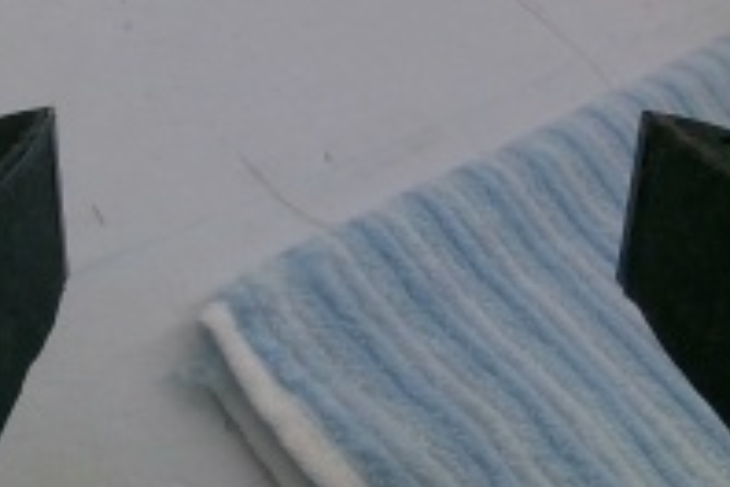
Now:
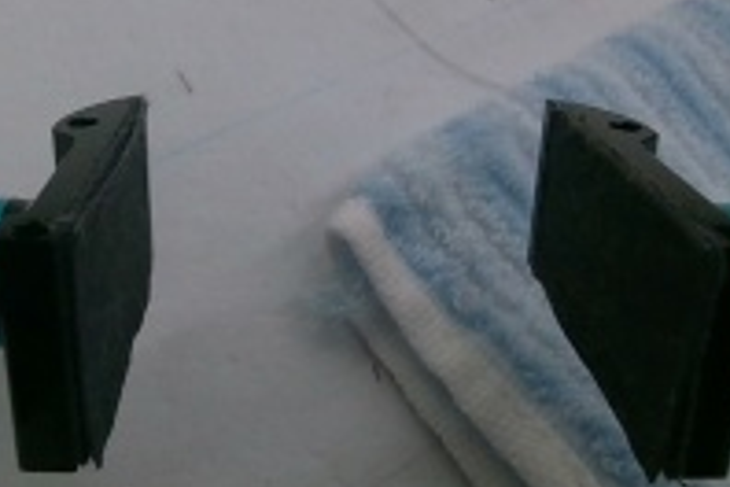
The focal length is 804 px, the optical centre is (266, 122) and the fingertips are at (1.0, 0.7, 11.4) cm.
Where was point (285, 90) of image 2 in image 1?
[172, 223]
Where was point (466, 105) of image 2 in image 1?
[300, 238]
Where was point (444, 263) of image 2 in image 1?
[277, 348]
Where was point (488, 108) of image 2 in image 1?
[314, 241]
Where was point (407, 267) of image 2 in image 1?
[251, 350]
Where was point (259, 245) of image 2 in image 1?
[149, 335]
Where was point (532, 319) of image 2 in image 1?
[335, 387]
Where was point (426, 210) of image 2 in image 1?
[266, 310]
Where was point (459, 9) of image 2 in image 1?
[303, 167]
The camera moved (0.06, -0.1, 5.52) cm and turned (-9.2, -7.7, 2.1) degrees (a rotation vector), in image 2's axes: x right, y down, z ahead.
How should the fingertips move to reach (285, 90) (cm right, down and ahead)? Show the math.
In image 1: (172, 223)
Lens distortion: small
Without the rotation = (172, 223) rotated by (9.2, 7.7, -2.1) degrees = (282, 94)
Parallax in y = 94 - 90 = 4 px, too small to triangulate
Depth ≈ 14.0 cm
Right of the camera = (x - centre x) × depth / focal length = (285 - 266) × 14.0 / 804 = 0.3 cm
Down from the camera = (y - centre y) × depth / focal length = (90 - 122) × 14.0 / 804 = -0.6 cm
From the fingertips = (right, down, depth) - fingertips = (0.3, -0.6, 14.0) - (1.0, 0.7, 11.4) = (-0.7, -1.3, 2.6) cm
Between the fingers? no
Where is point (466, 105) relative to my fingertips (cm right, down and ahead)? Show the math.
In image 1: (300, 238)
Lens distortion: small
Without the rotation = (300, 238) rotated by (9.2, 7.7, -2.1) degrees = (411, 105)
Parallax in x = 411 - 466 = -55 px
Pixels from centre = 411 - 266 = 145 px
Depth = (focal length × move right - pixels from centre × move ahead) / parallax = (804 × 0.06 - 145 × 5.52) / (-55) = (48.24 - 800.4) / (-55) = -752.16 / (-55) = 13.7 cm
Right of the camera = (x - centre x) × depth / focal length = (466 - 266) × 13.7 / 804 = 3.4 cm
Down from the camera = (y - centre y) × depth / focal length = (105 - 122) × 13.7 / 804 = -0.3 cm
From the fingertips = (right, down, depth) - fingertips = (3.4, -0.3, 13.7) - (1.0, 0.7, 11.4) = (2.4, -1.0, 2.3) cm
Between the fingers? no
